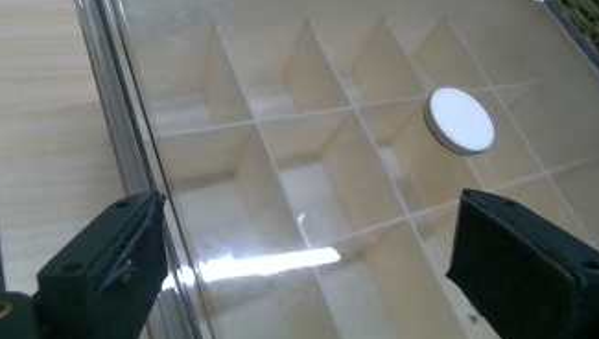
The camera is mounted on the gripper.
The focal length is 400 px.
### Between the spot at pixel column 205, row 159 and the spot at pixel column 32, row 308, what's closest to the camera?
A: the spot at pixel column 32, row 308
B: the spot at pixel column 205, row 159
A: the spot at pixel column 32, row 308

### Is the spot at pixel column 271, row 227 less than 95 mm from the camera?
A: Yes
B: No
B: No

### Work out whether the spot at pixel column 260, row 251 or the spot at pixel column 275, row 85 is the more distant one.
A: the spot at pixel column 275, row 85
B: the spot at pixel column 260, row 251
A: the spot at pixel column 275, row 85

